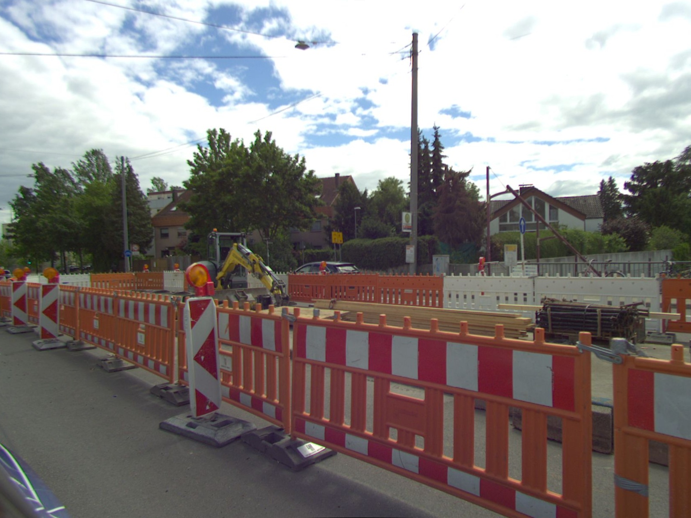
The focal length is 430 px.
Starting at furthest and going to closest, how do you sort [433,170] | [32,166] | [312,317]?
1. [32,166]
2. [433,170]
3. [312,317]

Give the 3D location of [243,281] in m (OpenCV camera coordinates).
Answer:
(-3.35, 0.72, 14.39)

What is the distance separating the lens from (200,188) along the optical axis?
3250 cm

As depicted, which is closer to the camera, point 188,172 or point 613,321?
point 613,321

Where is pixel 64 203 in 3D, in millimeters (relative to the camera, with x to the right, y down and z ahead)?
(-40384, -7852, 63650)

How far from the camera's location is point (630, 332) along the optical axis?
18.3ft

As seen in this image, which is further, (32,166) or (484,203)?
(32,166)

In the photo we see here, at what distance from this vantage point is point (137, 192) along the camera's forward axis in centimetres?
5317

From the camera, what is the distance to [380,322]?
832 centimetres

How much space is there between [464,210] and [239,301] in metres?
13.8

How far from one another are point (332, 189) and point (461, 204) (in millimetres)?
28796

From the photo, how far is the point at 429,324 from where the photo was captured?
7.68m

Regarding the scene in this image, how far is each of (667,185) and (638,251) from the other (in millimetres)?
24424

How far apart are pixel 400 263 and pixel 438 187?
469cm

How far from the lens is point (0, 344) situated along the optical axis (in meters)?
8.69

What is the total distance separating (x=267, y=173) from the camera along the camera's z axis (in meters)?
29.5

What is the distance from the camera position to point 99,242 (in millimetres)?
54498

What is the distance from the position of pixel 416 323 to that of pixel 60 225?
60.2 m

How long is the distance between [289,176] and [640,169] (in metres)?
53.8

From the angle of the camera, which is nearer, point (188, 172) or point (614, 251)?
point (188, 172)

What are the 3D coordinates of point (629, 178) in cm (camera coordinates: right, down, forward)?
(4107, -1121, 6058)

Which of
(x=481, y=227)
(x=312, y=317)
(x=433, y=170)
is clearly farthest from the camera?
(x=433, y=170)

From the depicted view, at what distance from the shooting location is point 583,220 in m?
37.1
